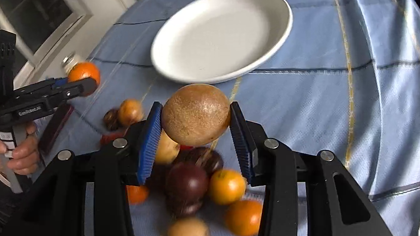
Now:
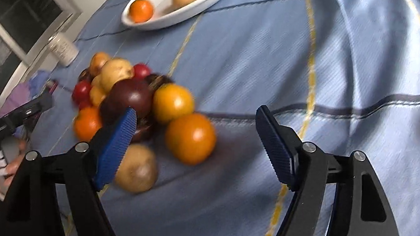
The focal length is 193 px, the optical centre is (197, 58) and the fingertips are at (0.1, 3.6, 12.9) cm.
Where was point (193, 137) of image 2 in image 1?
[251, 221]
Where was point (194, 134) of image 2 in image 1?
[251, 219]
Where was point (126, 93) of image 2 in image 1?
[184, 180]
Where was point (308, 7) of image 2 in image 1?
[350, 87]
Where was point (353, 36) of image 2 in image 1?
[383, 127]
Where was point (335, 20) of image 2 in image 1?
[373, 112]
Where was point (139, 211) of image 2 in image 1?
out of view
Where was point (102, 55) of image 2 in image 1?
[134, 105]
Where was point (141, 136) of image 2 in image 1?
[195, 211]
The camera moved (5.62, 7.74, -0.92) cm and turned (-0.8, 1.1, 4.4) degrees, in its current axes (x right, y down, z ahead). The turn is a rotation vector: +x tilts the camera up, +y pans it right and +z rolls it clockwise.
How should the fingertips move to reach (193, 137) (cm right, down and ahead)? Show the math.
Match in image 1: (251, 221)
Lens distortion: too large to triangulate
Depth: about 12.2 cm
Right of the camera: about -0.2 cm
Down from the camera: about 5.3 cm
Offset = (right, down, depth) - fingertips = (-0.2, 5.3, 12.2) - (0.1, 3.6, 12.9) = (-0.3, 1.7, -0.7) cm
Would closing now pinch that exact spot? maybe
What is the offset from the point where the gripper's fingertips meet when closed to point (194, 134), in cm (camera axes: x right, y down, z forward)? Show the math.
Match in image 1: (251, 219)
Lens distortion: too large to triangulate
Depth: about 12.2 cm
Right of the camera: about -0.2 cm
Down from the camera: about 5.1 cm
Offset = (right, down, depth) - fingertips = (-0.2, 5.1, 12.2) - (0.1, 3.6, 12.9) = (-0.3, 1.5, -0.7) cm
Would closing now pinch that exact spot? maybe
